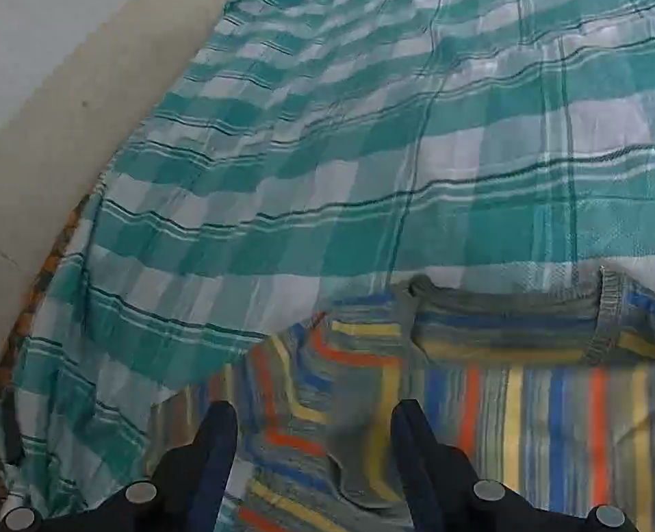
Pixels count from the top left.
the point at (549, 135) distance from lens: 320 mm
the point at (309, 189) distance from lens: 542 mm
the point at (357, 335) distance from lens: 348 mm
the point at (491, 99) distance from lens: 403 mm
